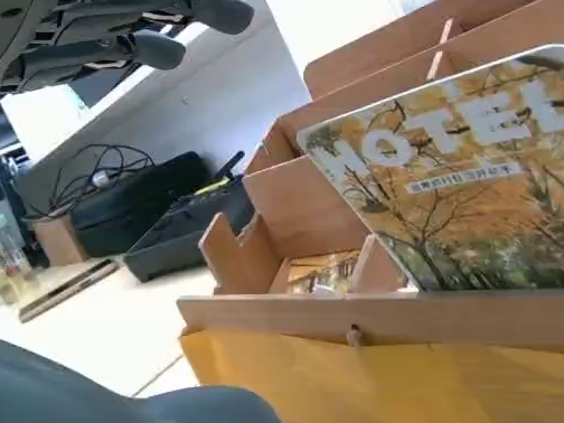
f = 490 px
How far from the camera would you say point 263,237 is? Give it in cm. 25.1cm
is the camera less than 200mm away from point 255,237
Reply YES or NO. NO
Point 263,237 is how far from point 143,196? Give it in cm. 54.7cm
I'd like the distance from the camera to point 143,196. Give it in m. 0.754m
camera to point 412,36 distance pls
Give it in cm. 24.2cm
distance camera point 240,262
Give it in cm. 23.8cm
